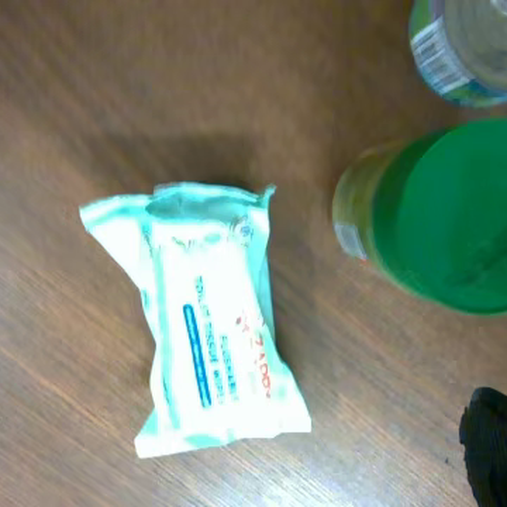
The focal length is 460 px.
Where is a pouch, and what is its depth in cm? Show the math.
Pixel: (210, 317)
Opposite edges: (174, 184), (219, 445)
Apparent span = √((219 − 174)² + (445 − 184)²) = 265 px
Physical span ≈ 12.5 cm
Depth = focal length × physical span / apparent span = 460 × 12.5 / 265 = 21.7 cm
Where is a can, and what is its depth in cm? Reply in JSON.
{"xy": [503, 42], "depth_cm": 19.5}
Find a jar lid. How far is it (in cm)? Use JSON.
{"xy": [482, 211], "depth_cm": 15.2}
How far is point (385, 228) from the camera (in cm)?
15.8
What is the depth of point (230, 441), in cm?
22.1
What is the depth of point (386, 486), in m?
0.253
